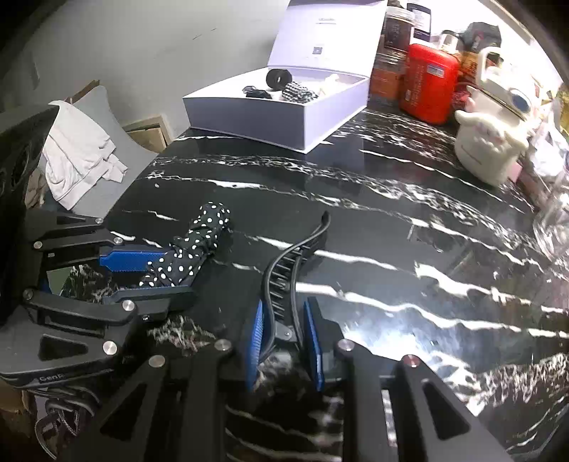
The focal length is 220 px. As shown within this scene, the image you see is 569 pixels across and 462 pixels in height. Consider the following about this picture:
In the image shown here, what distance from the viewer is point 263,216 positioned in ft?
0.575

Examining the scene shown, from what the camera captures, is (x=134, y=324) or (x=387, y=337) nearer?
(x=134, y=324)

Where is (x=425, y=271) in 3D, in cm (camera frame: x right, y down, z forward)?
(10.6, 1.9, 13.6)

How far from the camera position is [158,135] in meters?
0.739

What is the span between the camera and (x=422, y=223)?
16.1cm

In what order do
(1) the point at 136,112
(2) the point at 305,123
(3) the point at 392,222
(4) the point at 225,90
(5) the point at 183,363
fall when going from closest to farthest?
(5) the point at 183,363 < (3) the point at 392,222 < (2) the point at 305,123 < (4) the point at 225,90 < (1) the point at 136,112

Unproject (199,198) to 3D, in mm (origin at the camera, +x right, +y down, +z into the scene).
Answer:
(-79, -45, 195)

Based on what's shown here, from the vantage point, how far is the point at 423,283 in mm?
131

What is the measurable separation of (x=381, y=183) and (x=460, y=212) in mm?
92

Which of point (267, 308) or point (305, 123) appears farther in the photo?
point (305, 123)

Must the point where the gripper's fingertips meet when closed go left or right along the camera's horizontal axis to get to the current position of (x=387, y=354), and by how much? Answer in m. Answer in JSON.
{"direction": "right", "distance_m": 0.062}

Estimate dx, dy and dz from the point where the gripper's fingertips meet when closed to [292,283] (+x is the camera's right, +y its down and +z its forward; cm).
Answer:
(0.5, -1.3, 0.3)

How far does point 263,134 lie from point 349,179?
11.8 centimetres

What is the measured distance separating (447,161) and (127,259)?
364mm

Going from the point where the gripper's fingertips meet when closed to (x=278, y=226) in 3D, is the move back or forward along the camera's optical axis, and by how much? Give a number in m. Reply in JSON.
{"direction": "forward", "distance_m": 0.039}

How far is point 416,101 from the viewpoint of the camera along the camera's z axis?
0.893 feet

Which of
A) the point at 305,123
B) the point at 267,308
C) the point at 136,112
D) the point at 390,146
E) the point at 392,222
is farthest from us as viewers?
the point at 136,112

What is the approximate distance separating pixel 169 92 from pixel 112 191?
426 millimetres

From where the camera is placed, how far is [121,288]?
0.144m

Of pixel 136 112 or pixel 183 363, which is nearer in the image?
pixel 183 363

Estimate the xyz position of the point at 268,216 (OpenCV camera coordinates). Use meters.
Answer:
(-0.011, -0.024, 0.175)

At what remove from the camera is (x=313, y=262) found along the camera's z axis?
0.485 feet

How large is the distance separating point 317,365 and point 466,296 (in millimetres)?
137

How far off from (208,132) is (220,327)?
11.10 inches

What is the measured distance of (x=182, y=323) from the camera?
0.419ft

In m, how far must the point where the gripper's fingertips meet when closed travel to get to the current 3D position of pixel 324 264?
0.040

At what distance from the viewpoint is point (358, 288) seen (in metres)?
0.135
